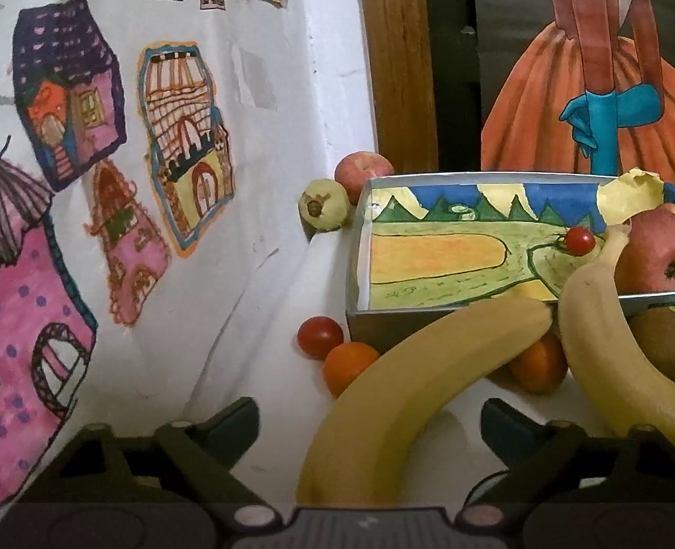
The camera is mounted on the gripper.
<question>Which is more close to camera, the surface at (528,294) or the surface at (181,219)? Reply in plain English.</question>
<answer>Closer: the surface at (181,219)</answer>
<question>Which sits closer to the camera, the surface at (160,186) or the surface at (483,289), in this frame? Reply in plain English.</question>
<answer>The surface at (160,186), it seems.</answer>
<question>Out of the surface at (186,161) and the surface at (159,80), which is closer in? Reply in plain English.</question>
<answer>the surface at (159,80)</answer>
<question>Compute the depth of the surface at (482,323) in camera coordinates. Reply in plain English.</question>
<answer>Looks like 154 mm.</answer>
<question>Roughly how far is the surface at (483,289) from the surface at (528,294) in the actual scene? Reply in plain English.</question>
<answer>The distance is about 33 mm.</answer>
<question>What's the spatial distance between the surface at (160,186) and the surface at (482,323)? Reply in plain English.</question>
<answer>About 151 mm, straight-line.</answer>
<question>Roughly how far is the surface at (186,161) from the surface at (181,219) in the actual scene? Reply in plain English.</question>
<answer>I'd say 30 mm.</answer>
